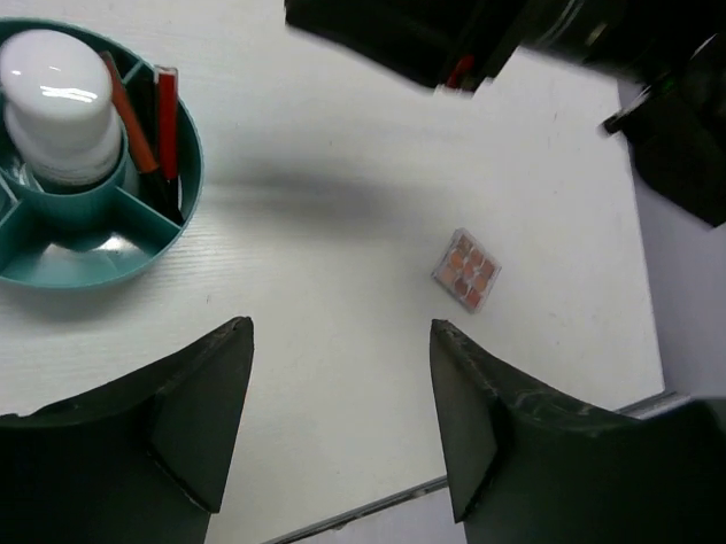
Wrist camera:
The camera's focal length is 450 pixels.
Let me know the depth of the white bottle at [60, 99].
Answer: 6.4 in
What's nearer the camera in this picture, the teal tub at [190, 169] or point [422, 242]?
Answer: the teal tub at [190, 169]
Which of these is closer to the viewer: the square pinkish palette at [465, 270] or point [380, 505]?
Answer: point [380, 505]
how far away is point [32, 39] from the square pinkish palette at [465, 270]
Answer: 16.4 in
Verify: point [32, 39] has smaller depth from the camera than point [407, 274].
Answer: yes
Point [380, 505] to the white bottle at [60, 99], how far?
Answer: 15.8 in
